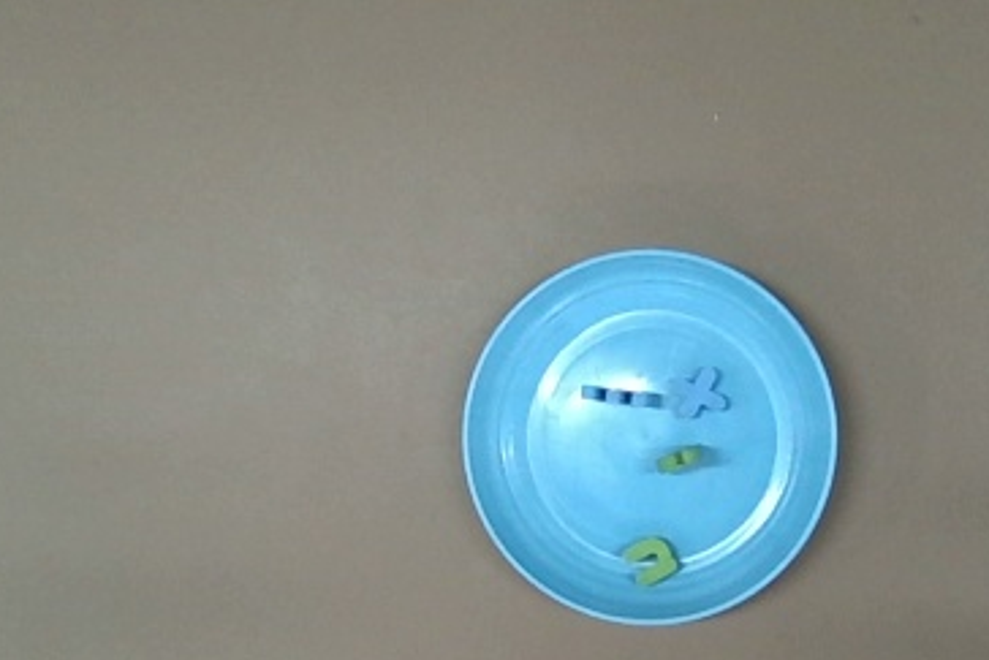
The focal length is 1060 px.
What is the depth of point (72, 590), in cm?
67.9
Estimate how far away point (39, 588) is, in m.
0.69
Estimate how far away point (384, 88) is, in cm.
60.8
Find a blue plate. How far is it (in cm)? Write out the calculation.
Location: (653, 438)
Endpoints: (463, 438), (840, 438)
Span in the image = 840 - 463 = 377 px
Real span ≈ 20.2 cm
Distance = focal length · real span / span in the image = 1060 · 20.2 / 377 = 56.8 cm
